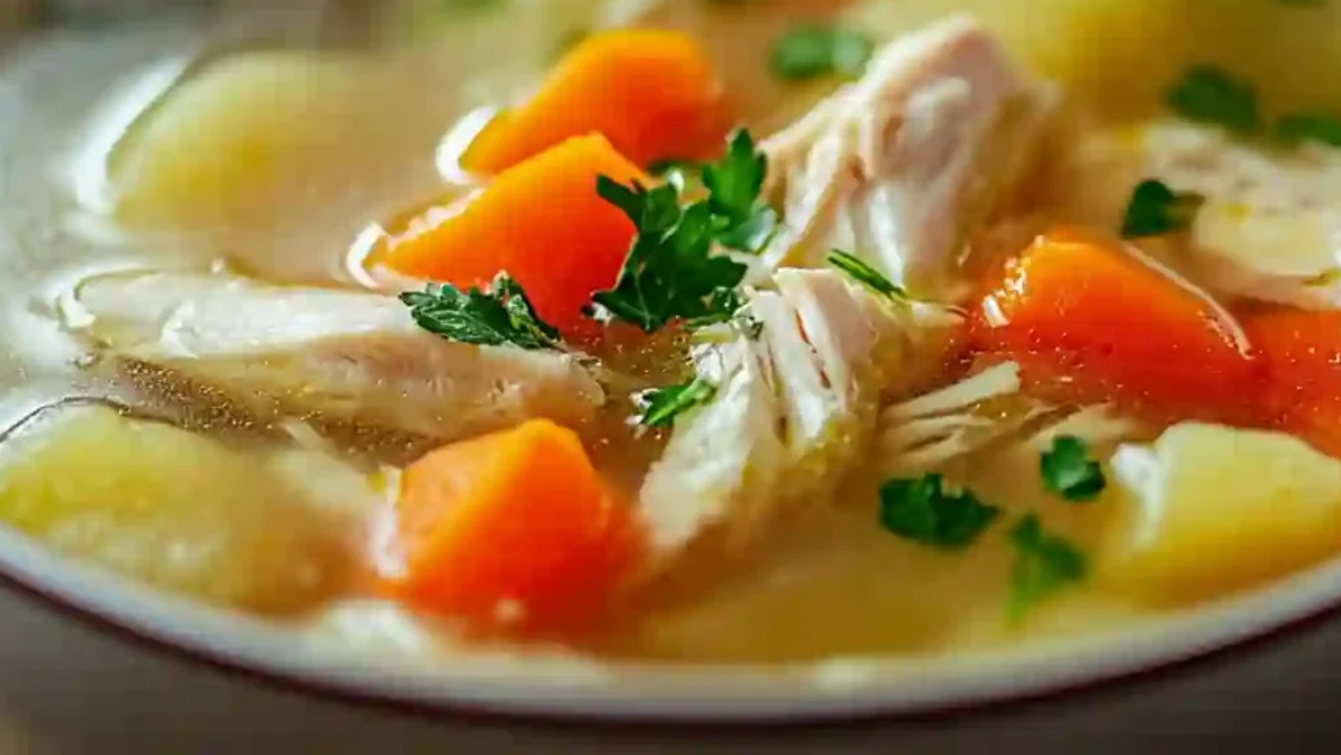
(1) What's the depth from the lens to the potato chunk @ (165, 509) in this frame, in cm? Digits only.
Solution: 28
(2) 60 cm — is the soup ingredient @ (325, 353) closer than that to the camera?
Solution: yep
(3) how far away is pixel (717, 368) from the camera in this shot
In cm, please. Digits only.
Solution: 29
